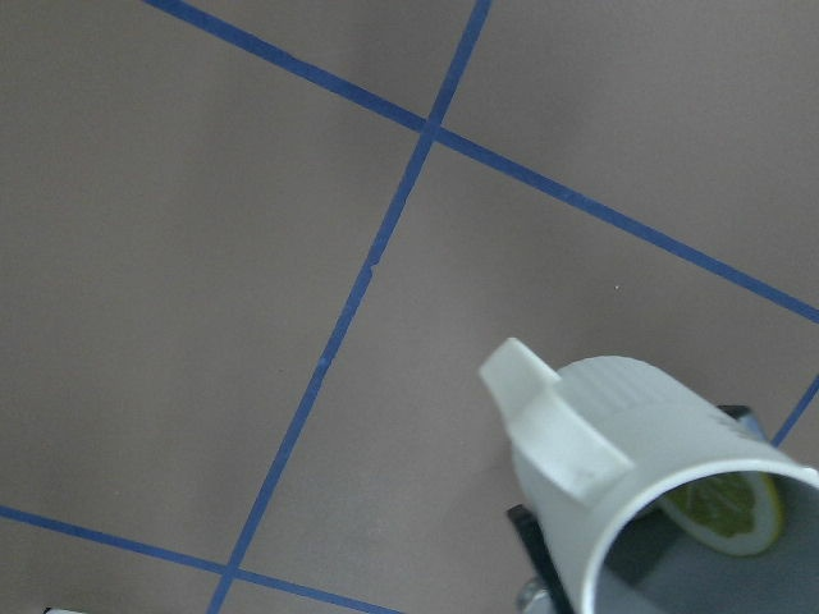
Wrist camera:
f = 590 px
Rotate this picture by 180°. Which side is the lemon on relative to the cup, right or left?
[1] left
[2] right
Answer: 1
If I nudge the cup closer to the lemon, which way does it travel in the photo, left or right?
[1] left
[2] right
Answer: 2
